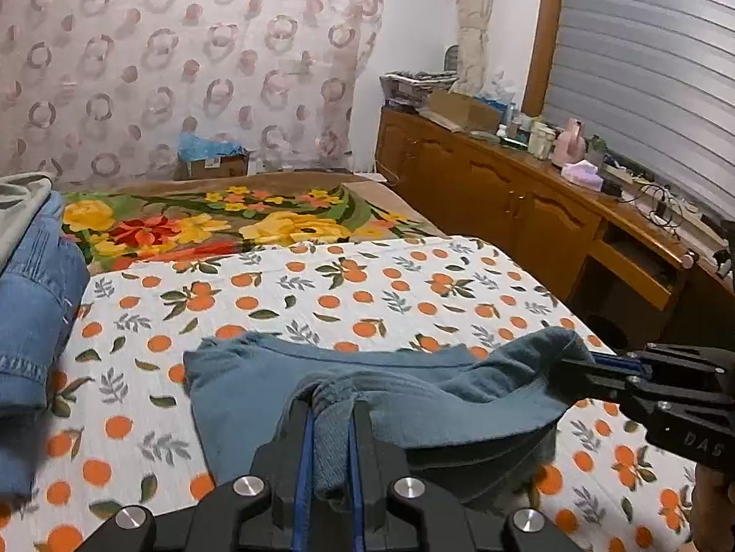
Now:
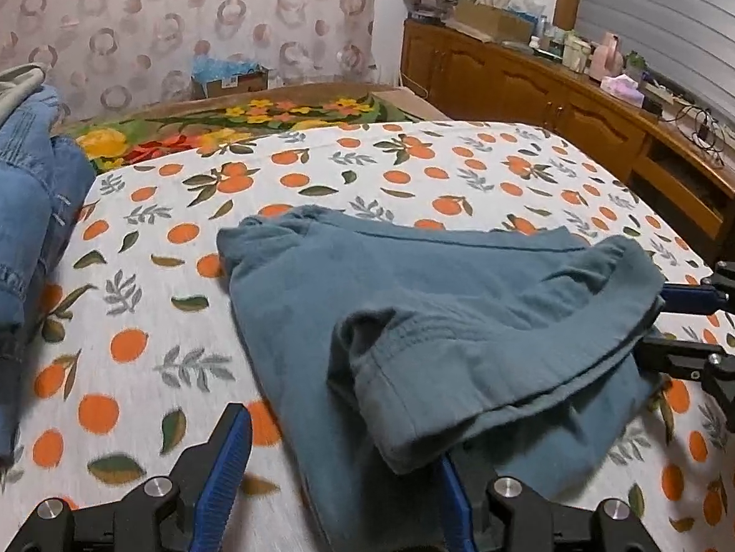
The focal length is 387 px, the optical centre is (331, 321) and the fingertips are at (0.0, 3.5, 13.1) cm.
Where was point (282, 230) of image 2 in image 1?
[229, 354]
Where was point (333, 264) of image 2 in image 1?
[263, 381]
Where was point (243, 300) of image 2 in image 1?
[199, 404]
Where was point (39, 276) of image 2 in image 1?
[51, 365]
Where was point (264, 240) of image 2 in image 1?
[215, 361]
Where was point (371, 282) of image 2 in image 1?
[286, 399]
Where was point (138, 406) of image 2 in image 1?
[125, 469]
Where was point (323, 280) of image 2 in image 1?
[254, 393]
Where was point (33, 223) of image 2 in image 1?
[51, 331]
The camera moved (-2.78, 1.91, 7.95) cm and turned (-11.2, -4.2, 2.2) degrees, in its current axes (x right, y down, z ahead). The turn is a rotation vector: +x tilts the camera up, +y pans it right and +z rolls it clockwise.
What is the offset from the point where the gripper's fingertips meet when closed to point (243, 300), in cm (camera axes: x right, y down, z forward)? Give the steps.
Same point in image 1: (199, 404)
Lens distortion: too large to triangulate
Estimated depth ≈ 17.3 cm
Right of the camera = (x - centre x) × depth / focal length = (243 - 331) × 17.3 / 387 = -3.9 cm
Down from the camera = (y - centre y) × depth / focal length = (300 - 321) × 17.3 / 387 = -0.9 cm
Offset = (right, down, depth) - fingertips = (-3.9, -0.9, 17.3) - (0.0, 3.5, 13.1) = (-3.9, -4.4, 4.2) cm
Between the fingers? no
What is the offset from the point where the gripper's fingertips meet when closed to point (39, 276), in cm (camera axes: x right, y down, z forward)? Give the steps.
Same point in image 1: (51, 365)
Lens distortion: too large to triangulate
Estimated depth ≈ 17.6 cm
Right of the camera ≈ -16.9 cm
Down from the camera ≈ -2.6 cm
Offset = (right, down, depth) - fingertips = (-16.9, -2.6, 17.6) - (0.0, 3.5, 13.1) = (-16.9, -6.1, 4.5) cm
Between the fingers? no
